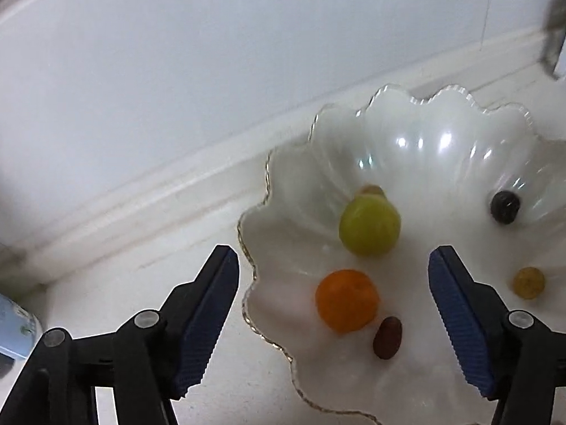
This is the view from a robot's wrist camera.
**If I put my fingers on the right side of the dark purple fruit at (504, 207), from the camera's view, are they between the dark purple fruit at (504, 207) and the orange at (347, 300)?
(1) yes
(2) no**
2

**A tool is carried from the dark purple fruit at (504, 207) straight over to the green round fruit at (370, 227). Does it head left or right in the picture?
(1) right
(2) left**
2

**Which way should the dark red-brown fruit at (387, 337) be pushed to move it toward the nearest side edge of the photo, left or right?
(1) right
(2) left**
1

**Suppose a haze effect is added that grows stronger toward the bottom of the picture; which of the dark purple fruit at (504, 207) or the dark red-brown fruit at (387, 337) looks hazier?
(1) the dark red-brown fruit
(2) the dark purple fruit**
1

**To protect a centred gripper from the green round fruit at (370, 227), on which side should a bumper pad go, left or right?
(1) left
(2) right**
2

